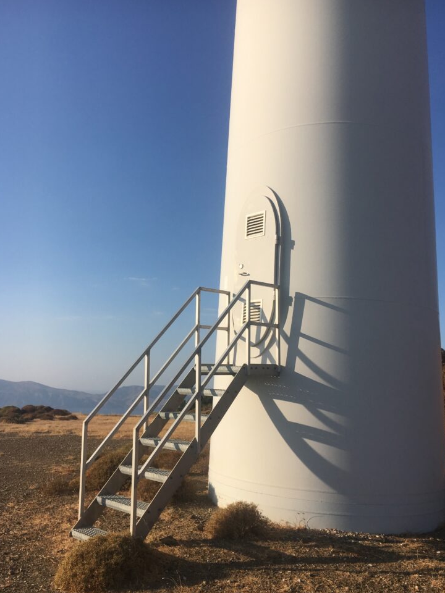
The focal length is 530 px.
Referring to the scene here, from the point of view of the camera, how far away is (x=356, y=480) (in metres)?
8.22

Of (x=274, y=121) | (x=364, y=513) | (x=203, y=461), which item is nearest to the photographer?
(x=364, y=513)

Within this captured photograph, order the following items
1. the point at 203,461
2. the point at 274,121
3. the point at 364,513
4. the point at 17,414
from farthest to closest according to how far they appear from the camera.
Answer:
1. the point at 17,414
2. the point at 203,461
3. the point at 274,121
4. the point at 364,513

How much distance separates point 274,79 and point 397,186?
9.74 feet

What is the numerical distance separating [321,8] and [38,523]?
33.0 ft

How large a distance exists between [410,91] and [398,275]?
137 inches

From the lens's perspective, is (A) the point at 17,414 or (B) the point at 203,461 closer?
(B) the point at 203,461

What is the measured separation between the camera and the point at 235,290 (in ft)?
31.9

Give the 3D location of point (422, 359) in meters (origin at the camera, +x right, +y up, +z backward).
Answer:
(3.37, -1.07, -8.99)

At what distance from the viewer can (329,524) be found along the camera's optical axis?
8.08 metres

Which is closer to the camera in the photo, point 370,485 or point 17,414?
point 370,485

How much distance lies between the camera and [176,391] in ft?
28.7

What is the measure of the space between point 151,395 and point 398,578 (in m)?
4.33

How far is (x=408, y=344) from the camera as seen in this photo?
8.84 meters

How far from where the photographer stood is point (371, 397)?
844cm

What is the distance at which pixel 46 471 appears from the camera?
13.4 metres

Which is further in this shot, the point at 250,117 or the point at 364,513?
the point at 250,117

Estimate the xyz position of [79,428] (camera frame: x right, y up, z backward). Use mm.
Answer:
(-6795, -6269, -25255)

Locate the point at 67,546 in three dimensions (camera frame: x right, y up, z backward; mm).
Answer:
(-2131, -3450, -7305)

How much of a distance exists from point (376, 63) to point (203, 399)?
26.2 metres

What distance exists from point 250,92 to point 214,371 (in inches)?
220

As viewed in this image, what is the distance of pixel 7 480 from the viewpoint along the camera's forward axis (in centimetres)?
1231

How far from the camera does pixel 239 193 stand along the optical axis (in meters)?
10.1
